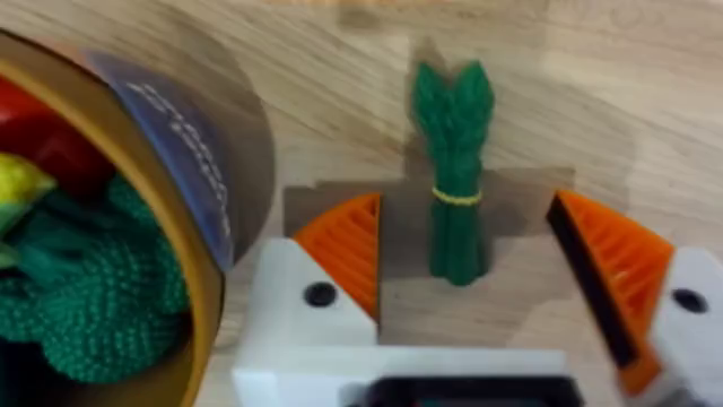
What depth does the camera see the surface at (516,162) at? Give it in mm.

The camera is 191 mm from the surface at (516,162).

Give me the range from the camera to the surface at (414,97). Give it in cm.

17 cm.

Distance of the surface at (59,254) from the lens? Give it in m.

It's roughly 0.11 m from the lens.

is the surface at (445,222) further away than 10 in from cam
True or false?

false

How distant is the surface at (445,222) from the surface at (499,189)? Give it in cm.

My estimate is 4 cm.

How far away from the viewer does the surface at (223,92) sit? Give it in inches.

It's 7 in away.

